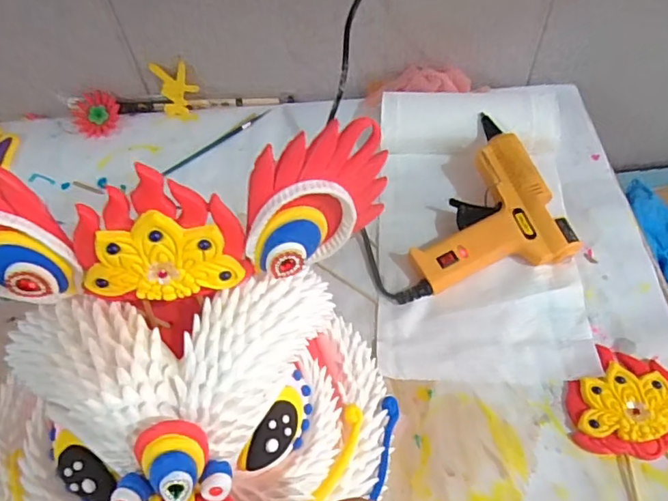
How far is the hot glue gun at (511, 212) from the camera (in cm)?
43.8
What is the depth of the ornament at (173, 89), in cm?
53.8
